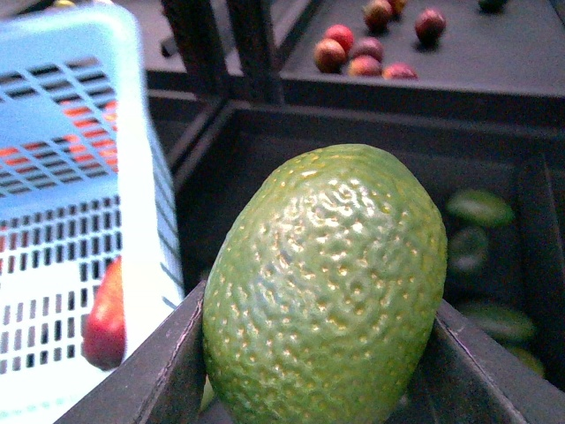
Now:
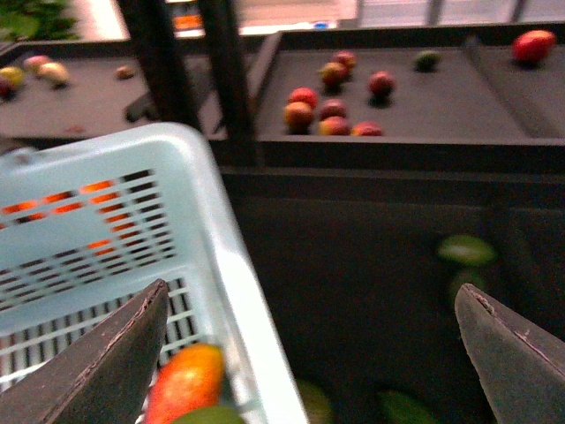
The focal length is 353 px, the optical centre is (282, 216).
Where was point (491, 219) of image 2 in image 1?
[520, 179]
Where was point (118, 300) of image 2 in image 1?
[92, 203]
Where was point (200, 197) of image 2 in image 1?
[121, 81]
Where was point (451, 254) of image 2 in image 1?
[459, 210]
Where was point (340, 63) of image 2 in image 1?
[388, 0]
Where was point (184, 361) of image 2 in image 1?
hidden
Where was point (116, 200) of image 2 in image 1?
[68, 91]
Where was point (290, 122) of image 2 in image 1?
[318, 60]
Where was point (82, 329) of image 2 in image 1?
[57, 225]
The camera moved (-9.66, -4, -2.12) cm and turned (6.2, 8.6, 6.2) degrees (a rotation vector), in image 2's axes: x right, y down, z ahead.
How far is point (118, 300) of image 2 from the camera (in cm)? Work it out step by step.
In image 1: (92, 203)
Lens distortion: small
Corrected for the turn = (92, 203) rotated by (-6.2, -8.6, -6.2) degrees = (18, 268)
Shift in x = 18 − 118 = -100 px
Pixels from centre = 18 − 282 = -264 px
Depth = (focal length × move right − pixels from centre × move ahead) ÷ shift = (353 × (-9.66) − (-264) × (-2.12)) ÷ (-100) = (-3409.98 − 559.68) ÷ (-100) = -3969.66 ÷ (-100) = 39.7 cm
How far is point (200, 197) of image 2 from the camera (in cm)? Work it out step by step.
In image 1: (121, 81)
Lens distortion: small
Corrected for the turn = (121, 81) rotated by (-6.2, -8.6, -6.2) degrees = (46, 135)
Shift in x = 46 − 200 = -154 px
Pixels from centre = 46 − 282 = -236 px
Depth = (focal length × move right − pixels from centre × move ahead) ÷ shift = (353 × (-9.66) − (-236) × (-2.12)) ÷ (-154) = (-3409.98 − 500.32) ÷ (-154) = -3910.3 ÷ (-154) = 25.4 cm
